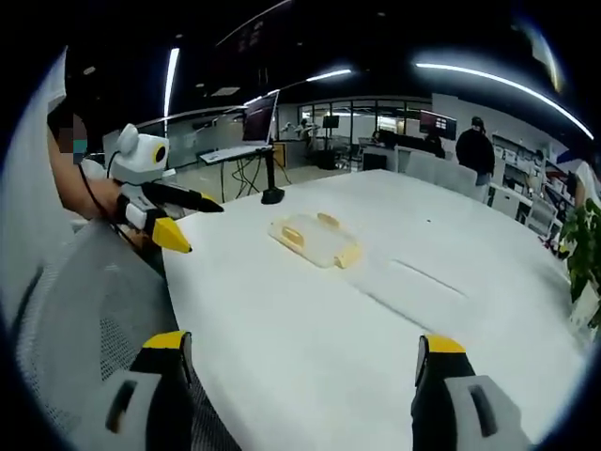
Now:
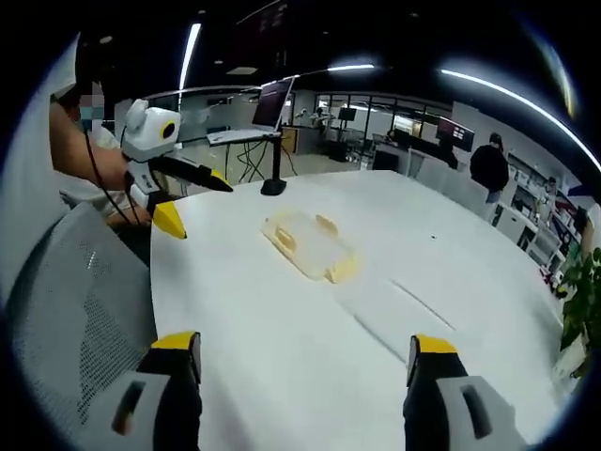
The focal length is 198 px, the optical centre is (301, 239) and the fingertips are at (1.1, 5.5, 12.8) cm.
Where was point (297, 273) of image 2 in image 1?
[307, 265]
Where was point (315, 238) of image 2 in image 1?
[320, 233]
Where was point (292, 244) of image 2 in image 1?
[300, 240]
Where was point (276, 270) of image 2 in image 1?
[286, 265]
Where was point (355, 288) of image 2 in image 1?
[363, 270]
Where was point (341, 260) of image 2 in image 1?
[346, 248]
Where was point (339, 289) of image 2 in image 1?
[349, 273]
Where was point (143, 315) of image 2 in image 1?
[161, 322]
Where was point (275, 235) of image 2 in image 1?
[282, 234]
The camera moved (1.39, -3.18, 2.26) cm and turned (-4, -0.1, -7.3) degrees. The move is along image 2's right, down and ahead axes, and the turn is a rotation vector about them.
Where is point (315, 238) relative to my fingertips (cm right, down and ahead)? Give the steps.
Same point in image 1: (320, 233)
Lens distortion: small
With the camera's turn undone = (320, 233) rotated by (4, 0.1, 7.3) degrees = (322, 222)
Shift in y = 222 - 238 = -16 px
Pixels from centre = 222 - 239 = -17 px
Depth = (focal length · move down - pixels from centre · move ahead) / shift = (198 · (-3.18) - (-17) · 2.26) / (-16) = (-629.64 - (-38.42)) / (-16) = -591.22 / (-16) = 37.0 cm
Right of the camera = (x - centre x) · depth / focal length = (315 - 301) · 37.0 / 198 = 2.6 cm
Down from the camera = (y - centre y) · depth / focal length = (238 - 239) · 37.0 / 198 = -0.2 cm
From the fingertips = (right, down, depth) - fingertips = (2.6, -0.2, 37.0) - (1.1, 5.5, 12.8) = (1.5, -5.7, 24.2) cm
Would closing now pinch that exact spot? no
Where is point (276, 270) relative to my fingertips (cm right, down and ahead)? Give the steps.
Same point in image 1: (286, 265)
Lens distortion: small
With the camera's turn undone = (286, 265) rotated by (4, 0.1, 7.3) degrees = (284, 249)
Shift in y = 249 - 270 = -21 px
Pixels from centre = 249 - 239 = 10 px
Depth = (focal length · move down - pixels from centre · move ahead) / shift = (198 · (-3.18) - 10 · 2.26) / (-21) = (-629.64 - 22.6) / (-21) = -652.24 / (-21) = 31.1 cm
Right of the camera = (x - centre x) · depth / focal length = (276 - 301) · 31.1 / 198 = -3.9 cm
Down from the camera = (y - centre y) · depth / focal length = (270 - 239) · 31.1 / 198 = 4.9 cm
From the fingertips = (right, down, depth) - fingertips = (-3.9, 4.9, 31.1) - (1.1, 5.5, 12.8) = (-5.0, -0.6, 18.3) cm
Would closing now pinch that exact spot? no
